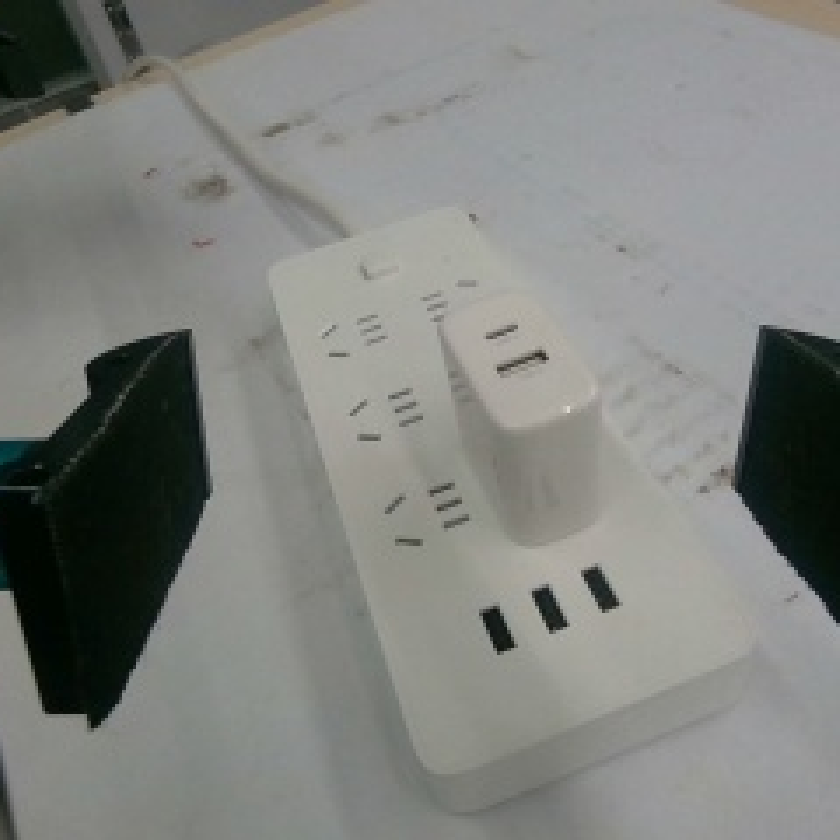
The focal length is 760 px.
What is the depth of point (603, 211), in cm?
34.6
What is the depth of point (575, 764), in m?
0.185
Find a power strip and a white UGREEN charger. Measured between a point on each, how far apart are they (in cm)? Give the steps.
Power strip: pixel (565, 645), depth ≈ 18.2 cm
White UGREEN charger: pixel (523, 383), depth ≈ 17.6 cm
Gap in the image plane ≈ 6.4 cm
Depth gap = 18.2 − 17.6 = 0.6 cm
Distance = √(gap in the image plane² + depth gap²) = √(6.4² + 0.6²) = 6.4 cm
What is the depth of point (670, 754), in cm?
19.0
